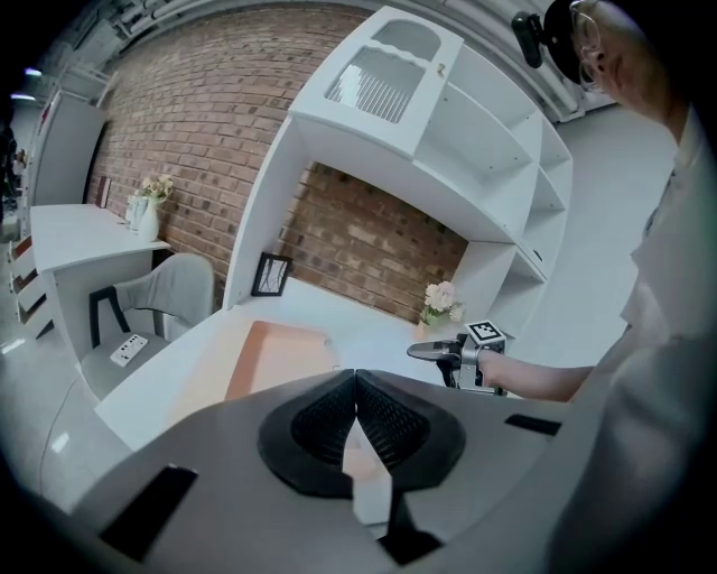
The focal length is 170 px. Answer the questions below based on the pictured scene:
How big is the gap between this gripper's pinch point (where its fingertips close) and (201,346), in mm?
341

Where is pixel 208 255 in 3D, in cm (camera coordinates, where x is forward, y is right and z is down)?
(63.3, -67.6, -15.0)

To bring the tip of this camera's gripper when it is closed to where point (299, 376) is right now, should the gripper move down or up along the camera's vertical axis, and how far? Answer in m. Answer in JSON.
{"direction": "down", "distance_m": 0.131}

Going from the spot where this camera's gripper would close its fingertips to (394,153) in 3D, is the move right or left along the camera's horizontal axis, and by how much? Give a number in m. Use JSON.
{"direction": "right", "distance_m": 0.081}

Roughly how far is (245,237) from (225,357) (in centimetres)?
28.3

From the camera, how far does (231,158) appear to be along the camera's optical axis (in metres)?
0.530

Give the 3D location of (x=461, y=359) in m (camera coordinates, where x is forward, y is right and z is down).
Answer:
(0.263, 0.191, 0.130)

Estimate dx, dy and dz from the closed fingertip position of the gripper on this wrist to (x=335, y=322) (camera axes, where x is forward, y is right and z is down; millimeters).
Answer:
(510, -81, 78)

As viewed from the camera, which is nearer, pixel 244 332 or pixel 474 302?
pixel 244 332

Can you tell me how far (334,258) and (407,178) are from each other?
404mm

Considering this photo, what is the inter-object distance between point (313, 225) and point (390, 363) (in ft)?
1.910

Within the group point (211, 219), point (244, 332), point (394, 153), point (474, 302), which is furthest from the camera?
point (211, 219)

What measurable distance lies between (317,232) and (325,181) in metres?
0.211

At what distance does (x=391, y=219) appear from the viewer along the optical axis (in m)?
0.661

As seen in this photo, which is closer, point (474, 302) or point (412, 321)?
point (474, 302)

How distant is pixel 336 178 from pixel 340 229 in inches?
8.09

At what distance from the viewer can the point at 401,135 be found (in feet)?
0.953

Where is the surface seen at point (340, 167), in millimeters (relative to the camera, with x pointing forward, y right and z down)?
(509, -51, -412)

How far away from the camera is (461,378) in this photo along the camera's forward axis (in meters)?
0.239

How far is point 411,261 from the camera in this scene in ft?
2.348

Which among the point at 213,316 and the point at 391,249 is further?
the point at 391,249

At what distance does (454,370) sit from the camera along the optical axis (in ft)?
0.887

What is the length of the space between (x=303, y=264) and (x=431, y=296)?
0.512 metres

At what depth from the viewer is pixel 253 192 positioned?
1.051ft

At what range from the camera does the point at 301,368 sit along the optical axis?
343mm

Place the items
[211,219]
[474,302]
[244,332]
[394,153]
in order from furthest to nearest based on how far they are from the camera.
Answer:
[211,219]
[474,302]
[394,153]
[244,332]

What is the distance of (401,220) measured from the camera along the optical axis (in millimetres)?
665
